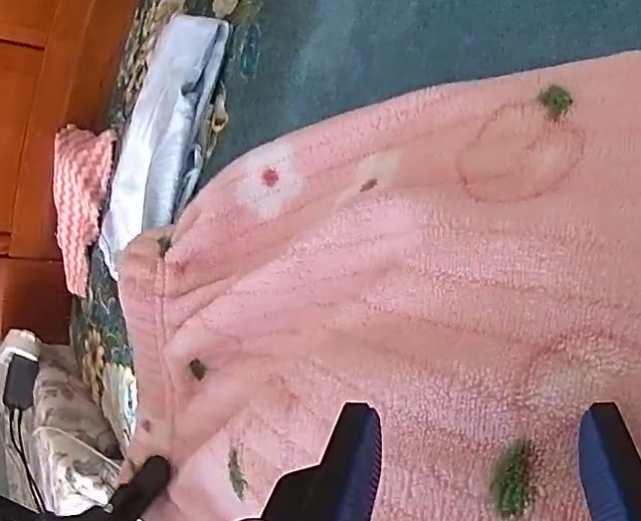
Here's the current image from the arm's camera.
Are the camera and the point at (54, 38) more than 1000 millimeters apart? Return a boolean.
False
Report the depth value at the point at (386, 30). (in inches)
Approximately 12.8 inches.
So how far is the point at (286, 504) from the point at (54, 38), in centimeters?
Approximately 85.2 centimeters.
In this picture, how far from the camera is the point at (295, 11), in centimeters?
Approximately 42.1 centimeters.
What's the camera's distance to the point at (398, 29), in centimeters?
Approximately 31.7 centimeters.
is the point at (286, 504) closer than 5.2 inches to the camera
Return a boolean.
True
